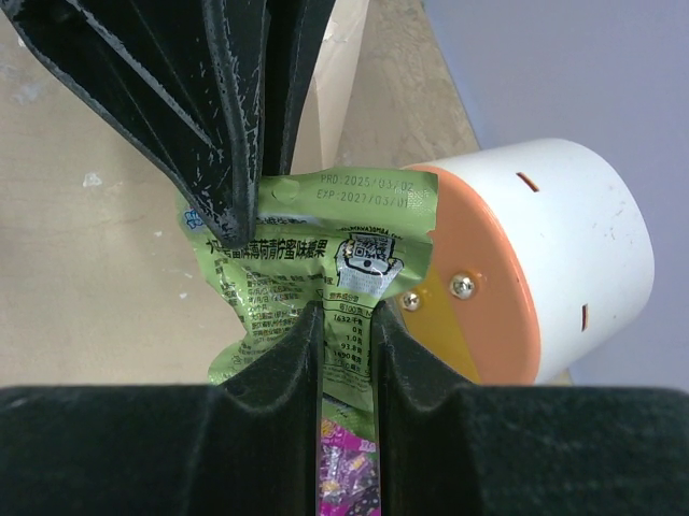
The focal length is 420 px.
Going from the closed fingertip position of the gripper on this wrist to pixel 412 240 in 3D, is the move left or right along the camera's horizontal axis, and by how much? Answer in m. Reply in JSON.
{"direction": "right", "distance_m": 0.019}

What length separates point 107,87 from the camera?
0.366 ft

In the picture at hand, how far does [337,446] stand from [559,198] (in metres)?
0.30

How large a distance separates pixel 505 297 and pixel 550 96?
14.65 inches

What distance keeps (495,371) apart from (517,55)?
45.1 cm

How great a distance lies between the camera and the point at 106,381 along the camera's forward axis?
0.40 metres

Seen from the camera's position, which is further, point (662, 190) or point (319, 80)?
point (662, 190)

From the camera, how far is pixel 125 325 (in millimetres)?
418

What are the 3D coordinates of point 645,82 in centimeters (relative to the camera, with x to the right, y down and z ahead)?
(31.6, -19.5, 44.9)

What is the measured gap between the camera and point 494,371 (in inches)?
13.32

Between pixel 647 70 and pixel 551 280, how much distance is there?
1.018ft

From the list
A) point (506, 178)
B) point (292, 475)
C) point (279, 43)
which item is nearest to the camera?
point (292, 475)

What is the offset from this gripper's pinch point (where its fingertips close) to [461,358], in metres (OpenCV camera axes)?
(0.096, 0.067, 0.217)

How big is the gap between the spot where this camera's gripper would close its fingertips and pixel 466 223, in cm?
19.4

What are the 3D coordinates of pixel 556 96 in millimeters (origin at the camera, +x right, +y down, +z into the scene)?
(263, -216, 538)

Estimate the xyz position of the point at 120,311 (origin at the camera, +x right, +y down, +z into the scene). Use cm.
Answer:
(-23.2, 4.8, 41.9)

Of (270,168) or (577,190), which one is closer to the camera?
(270,168)

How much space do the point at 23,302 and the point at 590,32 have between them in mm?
664

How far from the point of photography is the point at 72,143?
435 millimetres

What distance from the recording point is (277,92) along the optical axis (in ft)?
0.38

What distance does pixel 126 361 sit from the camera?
16.21 inches

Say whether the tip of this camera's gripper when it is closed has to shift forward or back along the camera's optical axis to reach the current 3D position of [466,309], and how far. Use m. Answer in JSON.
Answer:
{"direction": "forward", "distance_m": 0.192}

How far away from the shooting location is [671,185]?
0.46 metres

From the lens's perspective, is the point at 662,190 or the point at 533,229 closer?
the point at 533,229

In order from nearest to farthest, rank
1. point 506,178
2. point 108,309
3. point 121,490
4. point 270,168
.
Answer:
point 121,490 < point 270,168 < point 506,178 < point 108,309

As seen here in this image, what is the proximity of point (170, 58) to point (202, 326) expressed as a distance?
0.38 m

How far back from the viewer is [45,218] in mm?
411
